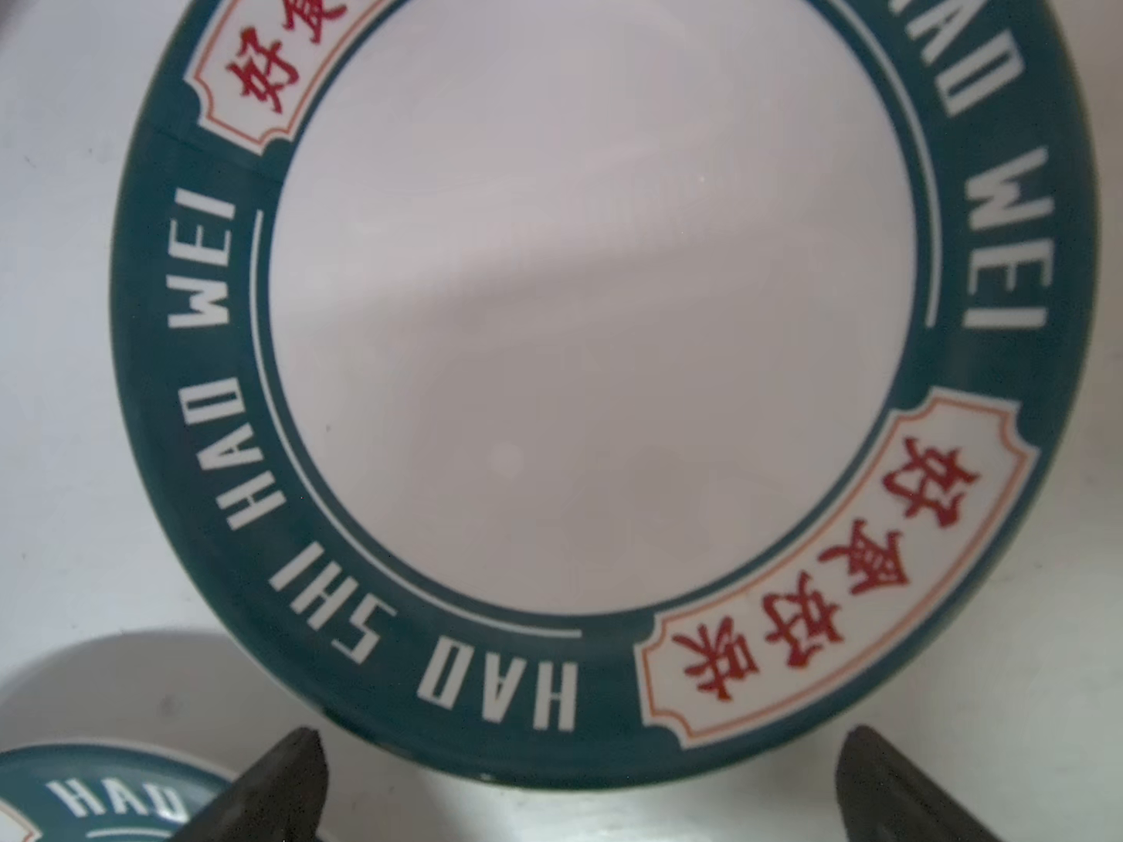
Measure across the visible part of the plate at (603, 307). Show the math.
Actual size ~ 17.4 cm
Edge pixels: (120, 393), (1073, 393)
Apparent size = 1073 - 120 = 953 px
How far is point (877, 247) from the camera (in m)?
0.098
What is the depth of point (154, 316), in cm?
10.9
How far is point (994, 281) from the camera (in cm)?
8.9
